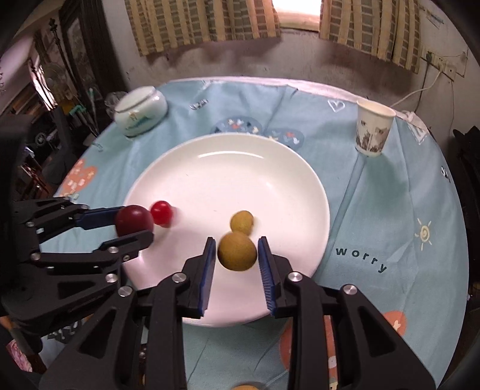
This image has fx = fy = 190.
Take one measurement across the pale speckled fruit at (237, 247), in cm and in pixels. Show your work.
Real size: about 2.5 cm
Endpoints: (237, 231), (237, 270)
Apparent size = 270 - 231 = 39 px
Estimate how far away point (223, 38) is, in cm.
58.3
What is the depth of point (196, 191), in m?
0.252
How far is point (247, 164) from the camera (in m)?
0.261
